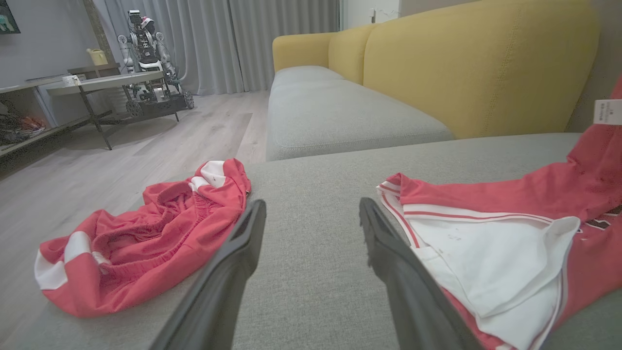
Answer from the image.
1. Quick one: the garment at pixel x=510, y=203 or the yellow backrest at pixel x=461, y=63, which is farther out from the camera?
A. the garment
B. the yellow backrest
B. the yellow backrest
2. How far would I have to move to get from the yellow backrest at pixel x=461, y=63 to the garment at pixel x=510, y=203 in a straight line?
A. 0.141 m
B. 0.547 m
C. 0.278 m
B. 0.547 m
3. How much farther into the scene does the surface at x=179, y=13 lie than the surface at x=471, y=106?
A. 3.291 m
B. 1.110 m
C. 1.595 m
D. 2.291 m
D. 2.291 m
